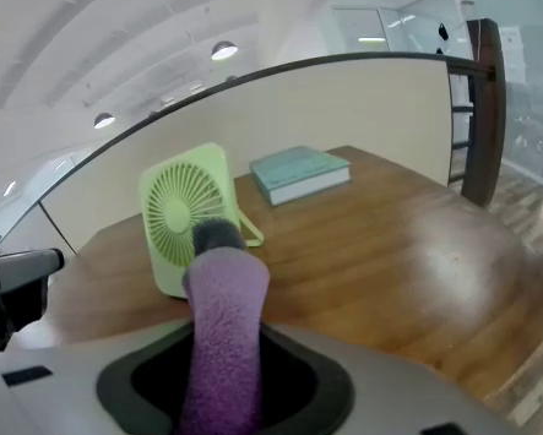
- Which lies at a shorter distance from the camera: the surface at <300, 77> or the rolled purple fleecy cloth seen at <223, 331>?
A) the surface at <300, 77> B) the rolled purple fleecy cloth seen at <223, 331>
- B
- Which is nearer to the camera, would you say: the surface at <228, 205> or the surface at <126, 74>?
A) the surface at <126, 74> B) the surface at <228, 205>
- B
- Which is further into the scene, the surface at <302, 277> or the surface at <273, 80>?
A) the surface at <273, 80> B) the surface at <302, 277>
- A
